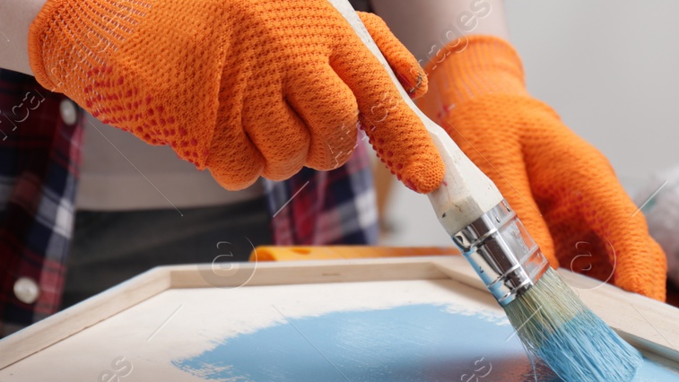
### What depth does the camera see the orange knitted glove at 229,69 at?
Close to 0.708 meters.

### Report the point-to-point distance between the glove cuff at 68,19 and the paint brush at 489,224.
~0.186 meters

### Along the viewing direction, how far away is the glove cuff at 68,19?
Depth: 0.727 meters.

